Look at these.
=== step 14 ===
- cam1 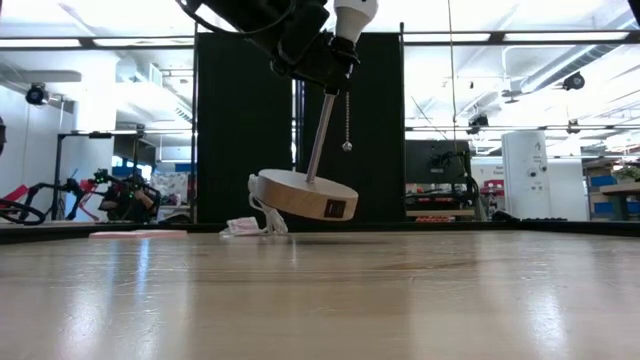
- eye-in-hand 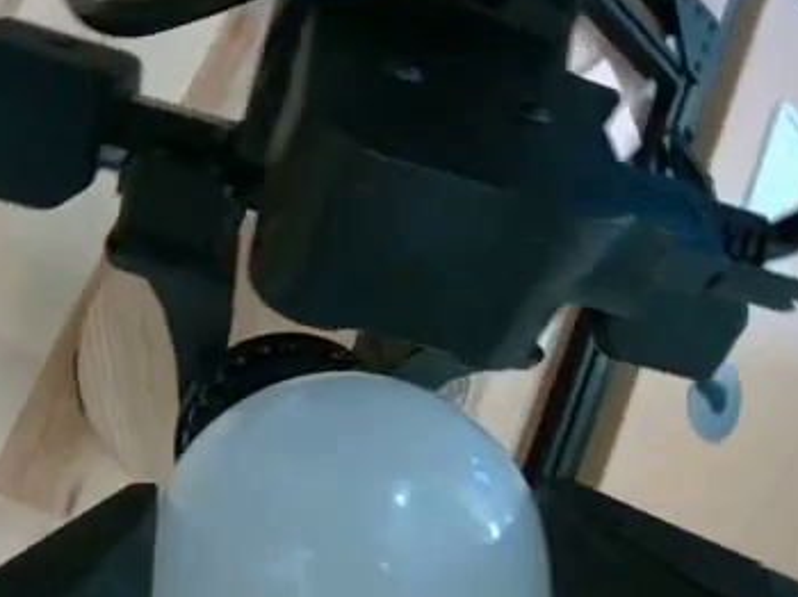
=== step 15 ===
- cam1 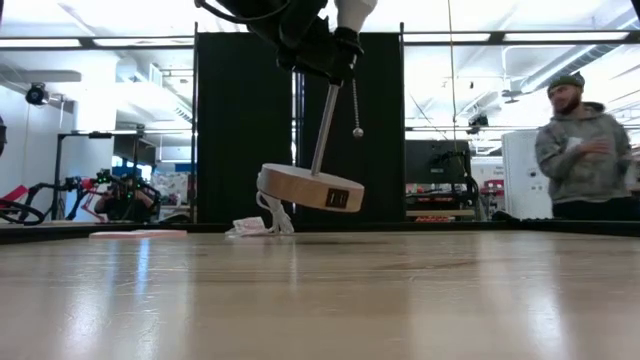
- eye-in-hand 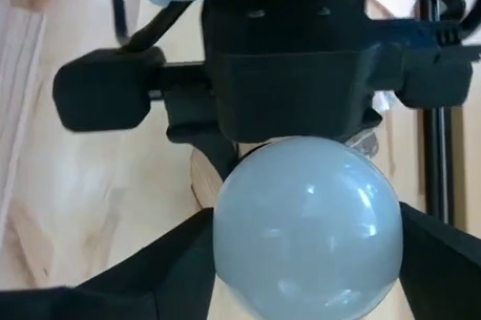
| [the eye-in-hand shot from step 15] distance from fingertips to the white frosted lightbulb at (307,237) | 1.9 cm. |
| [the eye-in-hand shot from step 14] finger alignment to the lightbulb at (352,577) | Left 0.3 cm and down 0.0 cm. |
